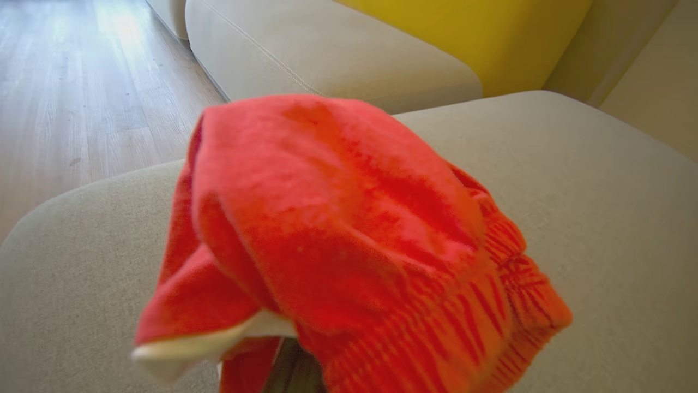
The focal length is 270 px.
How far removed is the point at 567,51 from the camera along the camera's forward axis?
70.6cm

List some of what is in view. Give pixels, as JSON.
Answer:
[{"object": "red garment", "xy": [338, 235]}]

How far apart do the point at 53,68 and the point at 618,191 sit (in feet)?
6.132

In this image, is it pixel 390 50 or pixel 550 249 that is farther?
pixel 390 50

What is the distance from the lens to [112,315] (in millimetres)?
174

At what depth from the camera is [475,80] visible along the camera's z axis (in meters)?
0.670

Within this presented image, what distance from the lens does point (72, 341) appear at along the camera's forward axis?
0.162m

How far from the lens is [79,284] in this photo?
188mm

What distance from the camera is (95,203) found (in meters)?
0.241

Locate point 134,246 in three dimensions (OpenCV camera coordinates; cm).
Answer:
(-17.0, 4.0, 21.0)

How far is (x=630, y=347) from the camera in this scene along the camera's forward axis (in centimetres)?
19.5

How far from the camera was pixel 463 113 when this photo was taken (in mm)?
463

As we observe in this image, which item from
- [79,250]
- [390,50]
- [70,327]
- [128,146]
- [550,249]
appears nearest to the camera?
[70,327]

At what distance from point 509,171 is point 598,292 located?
16.4 centimetres

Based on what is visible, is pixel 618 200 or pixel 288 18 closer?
pixel 618 200

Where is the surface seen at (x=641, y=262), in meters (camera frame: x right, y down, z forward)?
(0.297, 0.068, 0.261)

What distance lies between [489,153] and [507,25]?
456 mm

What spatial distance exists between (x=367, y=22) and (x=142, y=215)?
852mm
